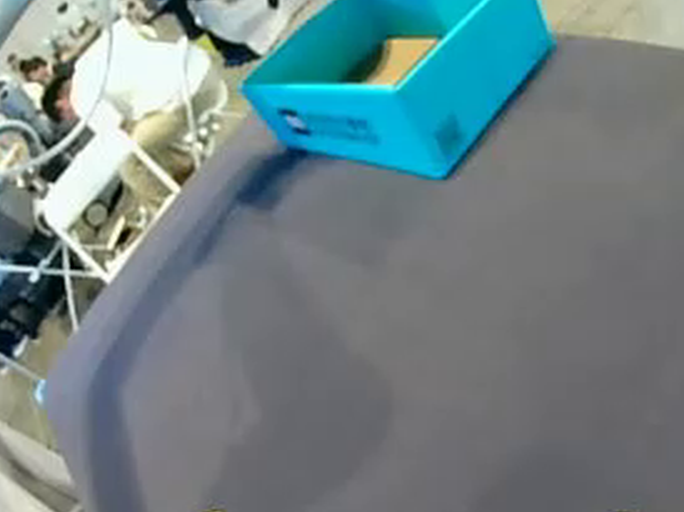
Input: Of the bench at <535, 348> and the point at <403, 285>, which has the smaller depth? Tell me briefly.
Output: The bench at <535, 348>, I think.
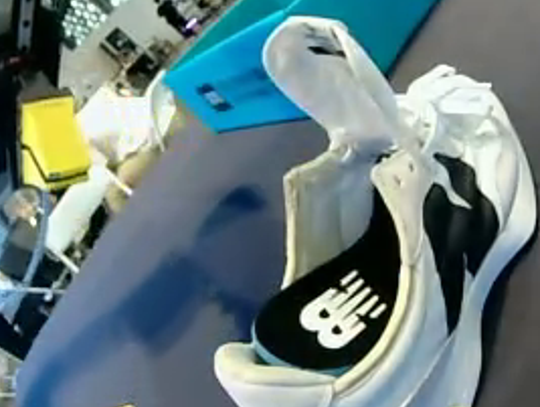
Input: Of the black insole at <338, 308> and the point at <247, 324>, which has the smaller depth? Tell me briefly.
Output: The black insole at <338, 308>, I think.
